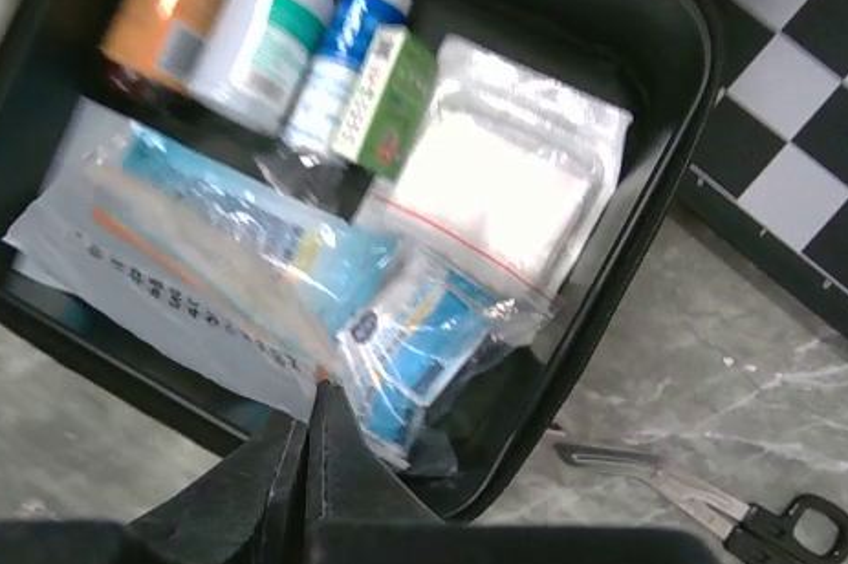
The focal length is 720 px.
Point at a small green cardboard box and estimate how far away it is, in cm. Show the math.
Pixel: (391, 94)
Opposite edges: (362, 166), (415, 37)
Size in pixels = √((415 - 362)² + (166 - 37)²) = 139 px
Physical size ≈ 5.8 cm
Depth = focal length · physical size / size in pixels = 720 · 5.8 / 139 = 30.0 cm
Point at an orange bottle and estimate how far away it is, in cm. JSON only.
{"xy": [154, 39], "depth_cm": 31.3}
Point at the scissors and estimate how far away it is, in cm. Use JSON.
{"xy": [757, 533], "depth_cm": 33.2}
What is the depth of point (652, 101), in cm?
30.9
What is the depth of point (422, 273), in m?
0.30
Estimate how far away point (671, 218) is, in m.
0.34
